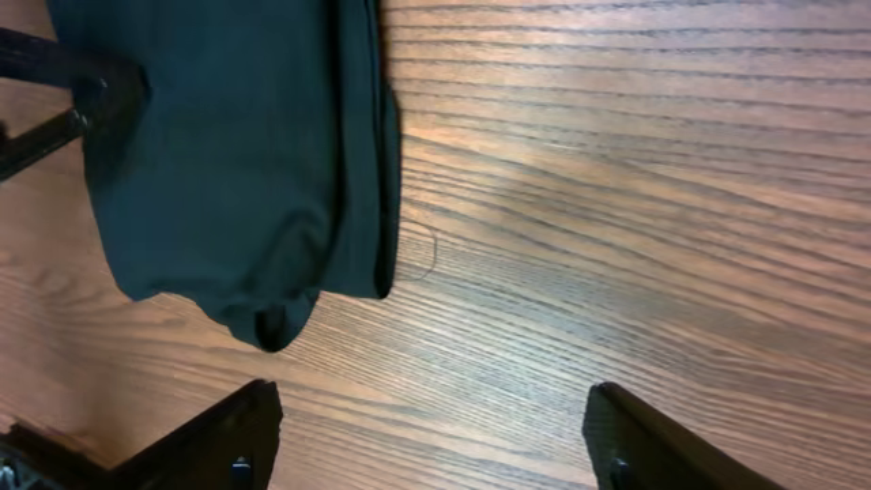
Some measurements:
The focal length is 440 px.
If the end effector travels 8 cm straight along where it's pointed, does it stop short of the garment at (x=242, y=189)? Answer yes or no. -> Yes
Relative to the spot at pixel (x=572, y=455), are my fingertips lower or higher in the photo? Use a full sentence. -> In the photo, the fingertips appear higher than the spot at pixel (x=572, y=455).
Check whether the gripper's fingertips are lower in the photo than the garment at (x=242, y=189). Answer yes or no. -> Yes.
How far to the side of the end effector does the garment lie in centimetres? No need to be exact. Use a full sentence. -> The lateral move that lines the hand up with the garment is 11 cm left.
